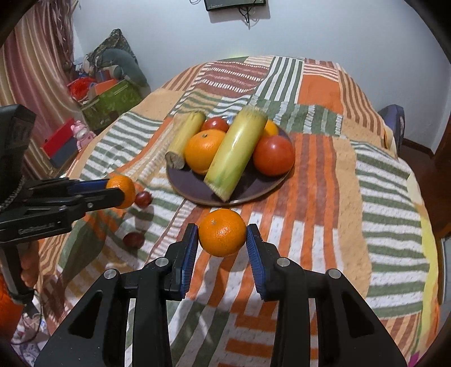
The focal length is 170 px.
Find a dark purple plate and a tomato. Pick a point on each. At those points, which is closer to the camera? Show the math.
Dark purple plate: pixel (188, 184), depth ≈ 23.5 cm
Tomato: pixel (273, 157), depth ≈ 18.3 cm
Compare the depths: 18.3 < 23.5
Closer to the camera: tomato
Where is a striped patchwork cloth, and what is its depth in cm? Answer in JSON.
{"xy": [349, 211], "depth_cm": 15.9}
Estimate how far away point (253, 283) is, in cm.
13.3
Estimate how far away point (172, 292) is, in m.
0.063
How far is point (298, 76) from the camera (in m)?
0.388
